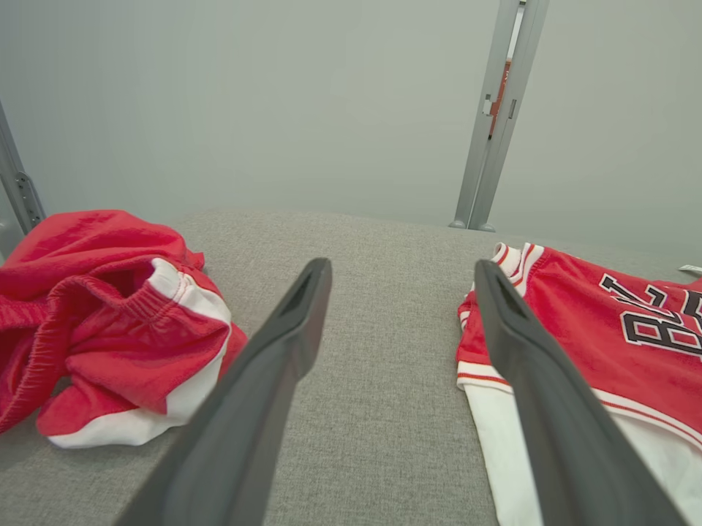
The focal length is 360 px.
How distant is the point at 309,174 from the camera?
2.506ft

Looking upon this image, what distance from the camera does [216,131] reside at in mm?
744

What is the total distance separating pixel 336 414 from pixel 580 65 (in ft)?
2.294

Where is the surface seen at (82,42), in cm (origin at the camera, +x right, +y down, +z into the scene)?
(-50.3, -41.6, 68.7)

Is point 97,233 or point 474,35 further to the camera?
point 474,35

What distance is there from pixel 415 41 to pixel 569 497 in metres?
0.700

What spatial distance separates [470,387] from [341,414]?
0.087 metres

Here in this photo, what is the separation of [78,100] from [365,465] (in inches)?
35.35

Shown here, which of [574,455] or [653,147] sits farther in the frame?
[653,147]

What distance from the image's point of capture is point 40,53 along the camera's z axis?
2.325 feet

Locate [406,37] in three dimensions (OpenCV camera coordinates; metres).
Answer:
(0.096, -0.395, 0.599)

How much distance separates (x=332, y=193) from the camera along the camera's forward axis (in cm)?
78.0

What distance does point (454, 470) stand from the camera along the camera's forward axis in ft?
0.656

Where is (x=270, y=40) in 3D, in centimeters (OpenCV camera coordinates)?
(-14.4, -39.9, 63.8)

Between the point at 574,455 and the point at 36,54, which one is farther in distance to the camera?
the point at 36,54

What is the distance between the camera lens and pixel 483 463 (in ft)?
0.663

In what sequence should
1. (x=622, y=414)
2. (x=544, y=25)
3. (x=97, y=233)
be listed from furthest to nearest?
(x=544, y=25) > (x=97, y=233) > (x=622, y=414)

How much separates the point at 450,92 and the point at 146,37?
0.565 metres

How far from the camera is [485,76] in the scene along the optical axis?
24.02 inches

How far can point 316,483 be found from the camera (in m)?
0.197

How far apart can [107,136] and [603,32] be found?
979 millimetres

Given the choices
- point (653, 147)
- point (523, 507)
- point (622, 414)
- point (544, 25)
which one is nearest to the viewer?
point (523, 507)

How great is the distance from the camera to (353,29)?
0.607 m
